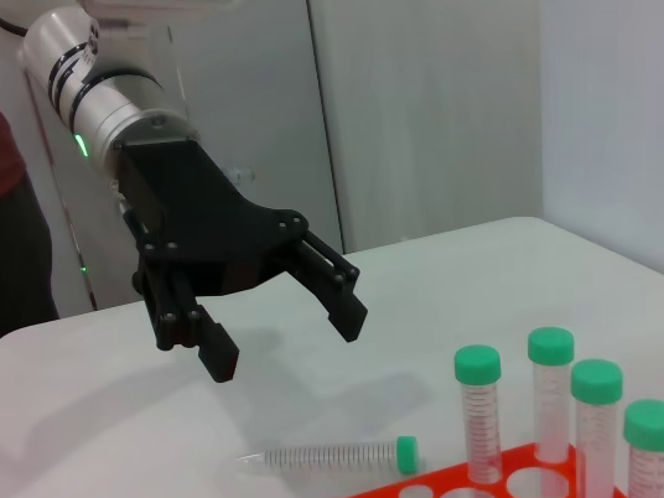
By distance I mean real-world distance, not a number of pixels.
**need distance point (248, 449) to point (229, 143)**
1.8 meters

**Give me the depth of point (507, 14).**
1.2 meters

**Camera distance of point (548, 154)?**
0.9 meters

**Which is further off, point (248, 449) or point (260, 145)?**
point (260, 145)

